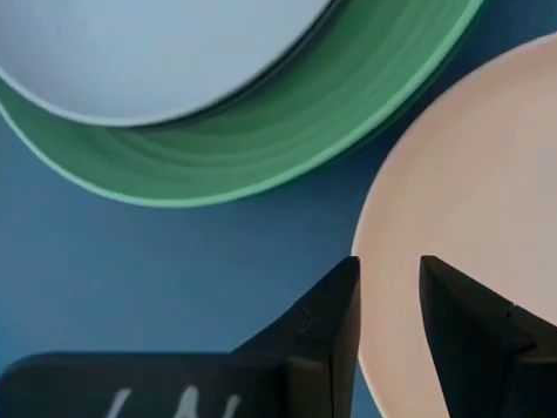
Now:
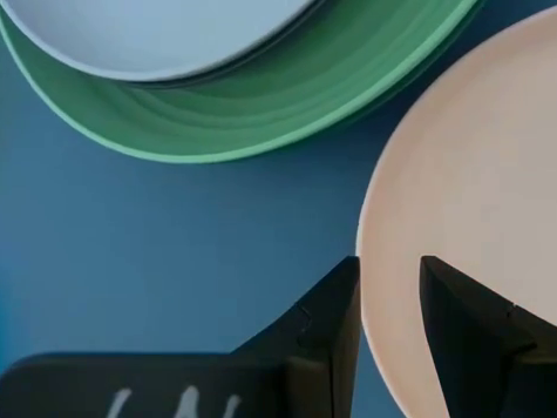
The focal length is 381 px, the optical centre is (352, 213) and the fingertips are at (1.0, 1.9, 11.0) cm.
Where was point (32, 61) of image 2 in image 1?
[20, 114]
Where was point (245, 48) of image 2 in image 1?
[242, 83]
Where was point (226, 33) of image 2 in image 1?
[220, 71]
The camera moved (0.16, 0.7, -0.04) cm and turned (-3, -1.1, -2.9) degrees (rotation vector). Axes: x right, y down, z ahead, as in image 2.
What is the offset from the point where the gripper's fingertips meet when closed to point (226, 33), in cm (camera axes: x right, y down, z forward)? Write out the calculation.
Match in image 1: (220, 71)
Lens distortion: small
Without the rotation = (220, 71) rotated by (3, 1.1, 2.9) degrees = (233, 42)
Parallax in y = 42 - 33 = 9 px, too small to triangulate
Estimated depth ~ 16.2 cm
Right of the camera = (x - centre x) * depth / focal length = (226 - 352) * 16.2 / 381 = -5.4 cm
Down from the camera = (y - centre y) * depth / focal length = (33 - 213) * 16.2 / 381 = -7.7 cm
From the fingertips = (right, down, depth) - fingertips = (-5.4, -7.7, 16.2) - (1.0, 1.9, 11.0) = (-6.4, -9.6, 5.2) cm
Between the fingers? no
